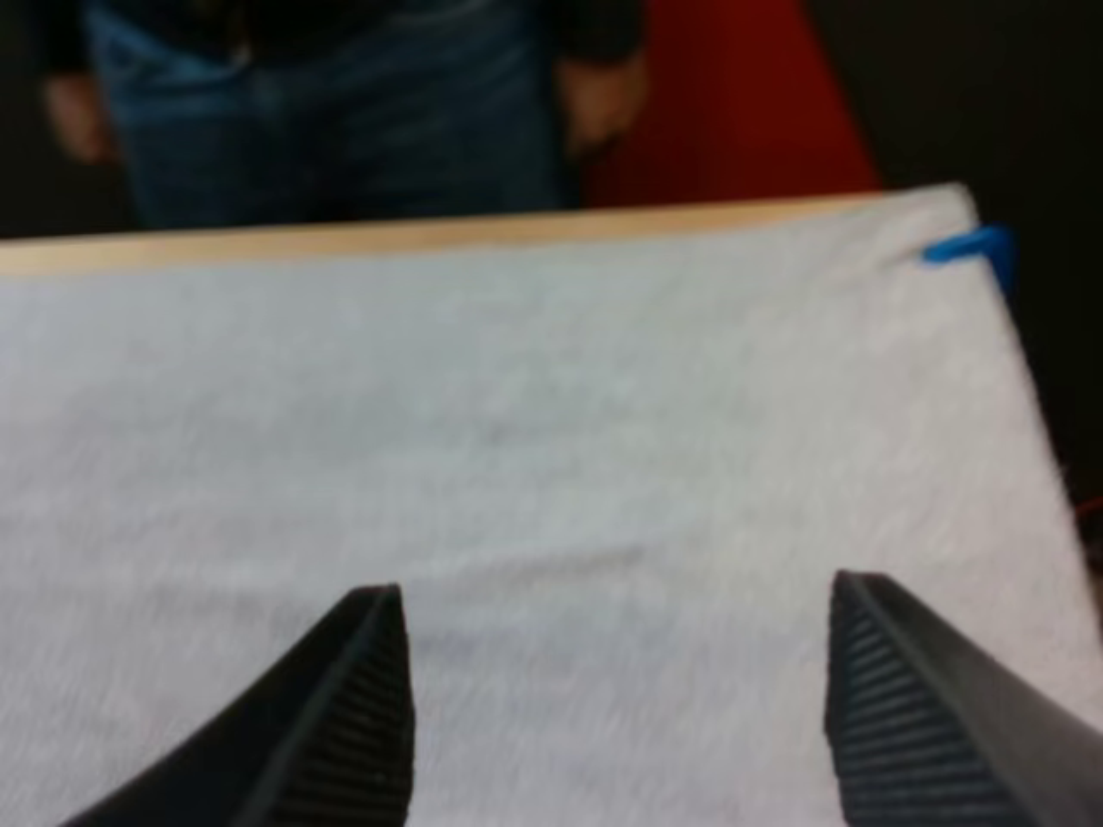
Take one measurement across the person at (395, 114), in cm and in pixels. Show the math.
True size ≈ 52.8 cm
Opposite edges: (49, 114), (635, 114)
Size in pixels = 635 - 49 = 586 px
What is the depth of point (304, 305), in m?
0.735
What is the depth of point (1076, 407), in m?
1.321
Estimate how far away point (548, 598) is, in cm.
52.4
